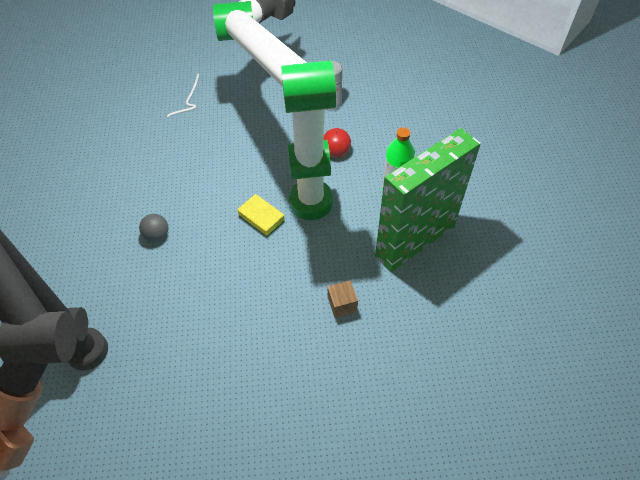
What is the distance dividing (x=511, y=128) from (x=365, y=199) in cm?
47.2

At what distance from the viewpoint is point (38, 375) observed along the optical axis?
0.724m

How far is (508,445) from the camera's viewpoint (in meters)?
1.074

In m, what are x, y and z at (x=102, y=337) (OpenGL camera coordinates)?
(-0.455, -0.204, -1.178)

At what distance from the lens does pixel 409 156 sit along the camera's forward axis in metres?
1.283

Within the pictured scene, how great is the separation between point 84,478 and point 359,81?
1.221 m

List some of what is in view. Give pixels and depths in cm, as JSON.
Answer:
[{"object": "ball", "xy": [153, 227], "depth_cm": 129.7}, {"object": "sponge", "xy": [261, 215], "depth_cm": 134.8}]

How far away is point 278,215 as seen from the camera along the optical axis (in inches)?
53.03

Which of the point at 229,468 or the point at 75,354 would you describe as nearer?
the point at 229,468

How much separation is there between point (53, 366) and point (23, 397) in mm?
501

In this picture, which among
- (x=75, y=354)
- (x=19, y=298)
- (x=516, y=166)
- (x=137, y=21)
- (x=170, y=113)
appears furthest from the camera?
(x=137, y=21)

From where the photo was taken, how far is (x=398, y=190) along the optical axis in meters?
1.056

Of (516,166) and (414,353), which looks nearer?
(414,353)

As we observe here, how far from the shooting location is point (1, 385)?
71.1cm

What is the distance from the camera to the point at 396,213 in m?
1.111

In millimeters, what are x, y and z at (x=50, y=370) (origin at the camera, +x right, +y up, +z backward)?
(-562, -272, -1174)

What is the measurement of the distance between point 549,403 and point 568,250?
37.9cm

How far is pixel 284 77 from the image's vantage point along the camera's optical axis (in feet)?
3.127
